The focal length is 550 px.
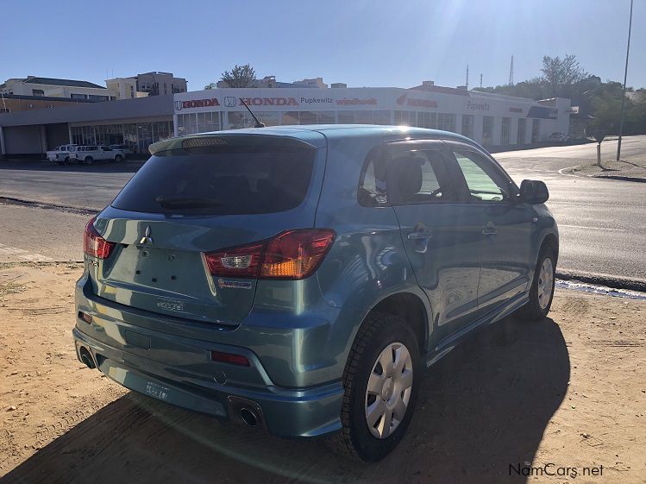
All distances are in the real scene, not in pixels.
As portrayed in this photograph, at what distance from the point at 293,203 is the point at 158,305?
2.96 feet

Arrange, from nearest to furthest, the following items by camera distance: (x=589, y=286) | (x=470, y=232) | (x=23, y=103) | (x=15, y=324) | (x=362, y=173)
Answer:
(x=362, y=173) → (x=470, y=232) → (x=15, y=324) → (x=589, y=286) → (x=23, y=103)

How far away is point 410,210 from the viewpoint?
3232 mm

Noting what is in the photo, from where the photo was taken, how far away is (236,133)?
3.15 metres

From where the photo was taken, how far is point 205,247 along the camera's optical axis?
8.75 ft

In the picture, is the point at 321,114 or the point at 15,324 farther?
the point at 321,114

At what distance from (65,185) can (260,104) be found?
21873 millimetres

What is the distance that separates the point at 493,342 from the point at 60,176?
99.9 feet

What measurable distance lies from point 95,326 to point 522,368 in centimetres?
305

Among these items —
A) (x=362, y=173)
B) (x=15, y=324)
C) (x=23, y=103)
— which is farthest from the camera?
(x=23, y=103)

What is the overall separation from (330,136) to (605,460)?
7.64 ft

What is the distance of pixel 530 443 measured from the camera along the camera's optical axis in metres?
3.19

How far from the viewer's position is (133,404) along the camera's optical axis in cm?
370

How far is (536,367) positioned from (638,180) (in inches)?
849

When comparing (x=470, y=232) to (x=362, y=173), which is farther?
(x=470, y=232)

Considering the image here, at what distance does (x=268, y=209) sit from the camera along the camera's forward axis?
8.83ft

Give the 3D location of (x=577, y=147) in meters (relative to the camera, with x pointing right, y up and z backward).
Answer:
(25.99, 9.60, -56.38)

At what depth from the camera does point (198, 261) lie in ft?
8.88

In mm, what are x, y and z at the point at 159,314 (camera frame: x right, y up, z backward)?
(-847, -377, -2869)

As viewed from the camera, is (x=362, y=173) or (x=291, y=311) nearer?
(x=291, y=311)

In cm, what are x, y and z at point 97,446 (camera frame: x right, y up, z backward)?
(-132, -119, -322)

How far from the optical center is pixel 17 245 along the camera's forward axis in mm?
9492

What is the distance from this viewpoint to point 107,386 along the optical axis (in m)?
3.96
